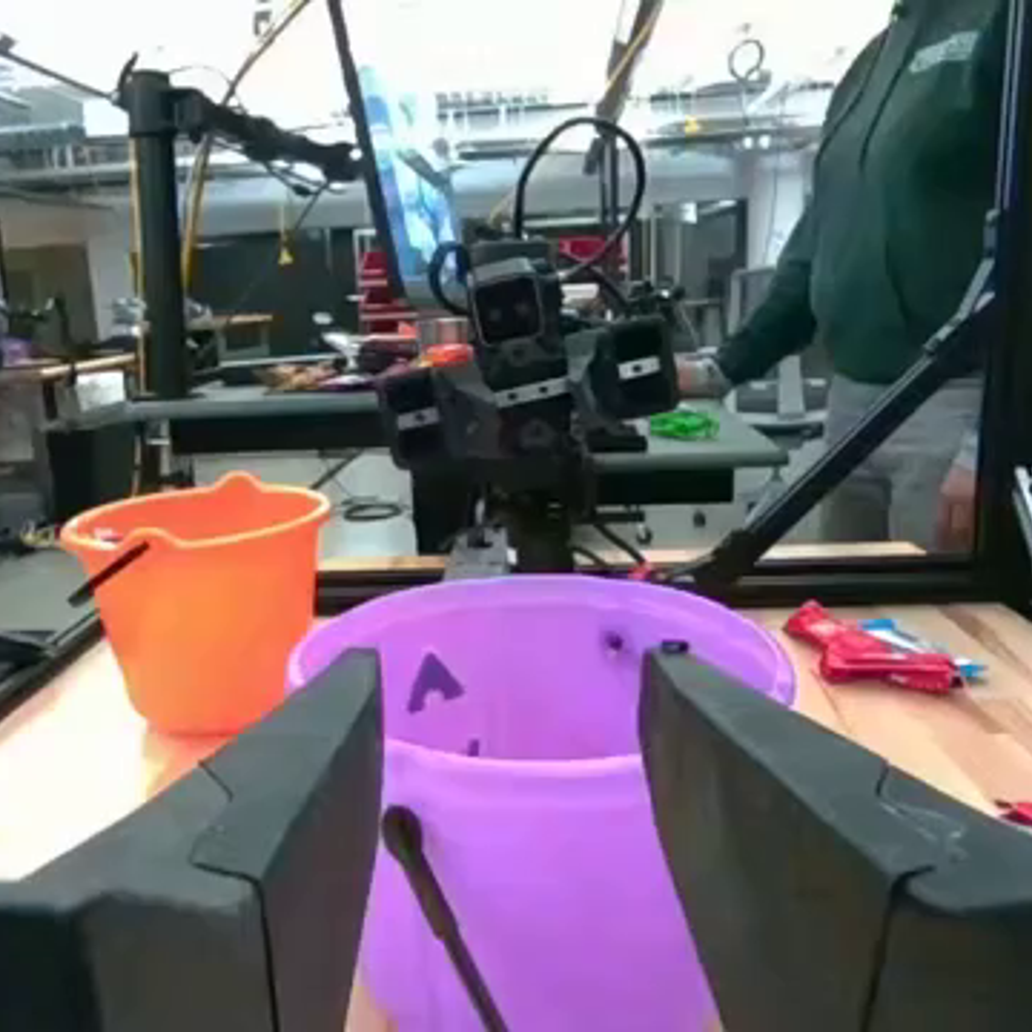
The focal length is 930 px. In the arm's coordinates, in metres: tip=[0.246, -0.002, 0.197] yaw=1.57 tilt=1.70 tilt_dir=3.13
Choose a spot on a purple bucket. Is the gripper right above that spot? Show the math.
Purple bucket: at (514, 649)
Where the gripper would land: below the image
Gap right in the image ≈ 0.024 m
Gap up in the image ≈ 0.293 m
Image right, in the arm's axes = (cos(yaw), sin(yaw)) = (cos(1.57), sin(1.57)) = (0.001, 1.000)
Image up, in the arm's axes = (-sin(yaw), cos(yaw)) = (-1.000, 0.001)
Move = gap right × image right + gap up × image up = 0.024 × (0.001, 1.000) + 0.293 × (-1.000, 0.001) = (-0.293, 0.024) m
New position = tip + move = (0.246, -0.002) + (-0.293, 0.024) = (-0.047, 0.022) m
Length of the move = √((-0.293)² + 0.024²) = 0.294 m
Lined up (within 0.02 m)? 0.294 ≥ 0.02, so no
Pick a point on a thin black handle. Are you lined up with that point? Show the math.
Thin black handle: at (431, 887)
Where the gripper would land: below the image
Gap right in the image ≈ -0.014 m
Gap up in the image ≈ 0.131 m
Image right, in the arm's axes = (cos(yaw), sin(yaw)) = (cos(1.57), sin(1.57)) = (0.001, 1.000)
Image up, in the arm's axes = (-sin(yaw), cos(yaw)) = (-1.000, 0.001)
Move = gap right × image right + gap up × image up = -0.014 × (0.001, 1.000) + 0.131 × (-1.000, 0.001) = (-0.131, -0.014) m
New position = tip + move = (0.246, -0.002) + (-0.131, -0.014) = (0.115, -0.016) m
Length of the move = √((-0.131)² + (-0.014)²) = 0.132 m
Lined up (within 0.02 m)? 0.132 ≥ 0.02, so no
